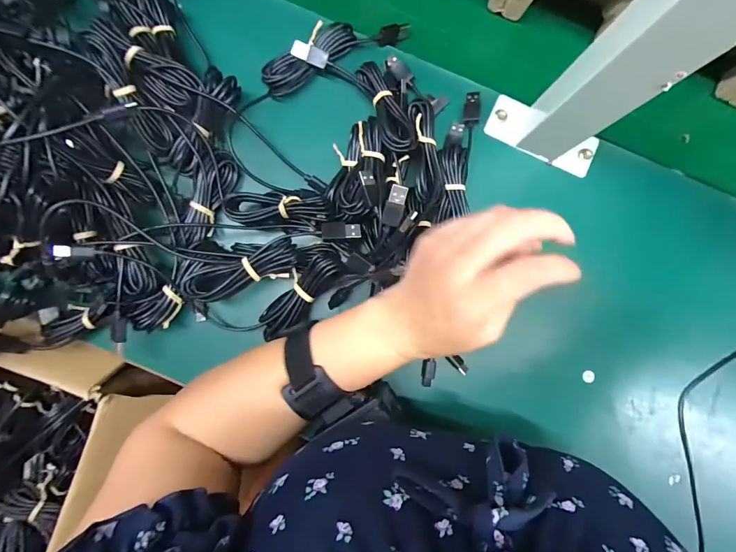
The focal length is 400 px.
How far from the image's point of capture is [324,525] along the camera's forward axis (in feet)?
0.642

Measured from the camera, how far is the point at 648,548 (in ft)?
0.663

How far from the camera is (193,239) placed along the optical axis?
0.332m

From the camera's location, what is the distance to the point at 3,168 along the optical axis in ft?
0.857

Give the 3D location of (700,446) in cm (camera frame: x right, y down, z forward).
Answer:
(29.2, 14.9, 35.0)

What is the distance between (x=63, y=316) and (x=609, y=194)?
19.96 inches

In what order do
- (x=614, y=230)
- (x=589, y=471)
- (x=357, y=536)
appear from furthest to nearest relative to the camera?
(x=614, y=230)
(x=589, y=471)
(x=357, y=536)

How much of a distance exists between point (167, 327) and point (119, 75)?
0.633ft

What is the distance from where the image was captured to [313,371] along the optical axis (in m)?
0.274

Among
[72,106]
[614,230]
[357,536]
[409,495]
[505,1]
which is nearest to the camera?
[357,536]

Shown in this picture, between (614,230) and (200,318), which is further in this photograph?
(614,230)

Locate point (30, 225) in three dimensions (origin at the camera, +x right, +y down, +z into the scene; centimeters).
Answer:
(-22.4, -3.4, 26.7)

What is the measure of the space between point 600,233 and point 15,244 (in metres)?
0.487

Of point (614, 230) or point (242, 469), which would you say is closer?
point (242, 469)

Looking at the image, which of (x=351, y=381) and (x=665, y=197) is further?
(x=665, y=197)

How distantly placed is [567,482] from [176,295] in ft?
0.991

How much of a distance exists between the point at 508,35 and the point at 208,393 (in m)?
0.409

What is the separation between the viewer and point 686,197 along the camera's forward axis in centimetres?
36.6

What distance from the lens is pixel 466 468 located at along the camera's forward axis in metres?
0.240

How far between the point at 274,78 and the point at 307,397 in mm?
267

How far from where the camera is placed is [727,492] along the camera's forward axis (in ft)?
1.120

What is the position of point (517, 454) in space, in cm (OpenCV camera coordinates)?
(9.0, 10.7, 24.3)

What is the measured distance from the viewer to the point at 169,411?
0.948 ft
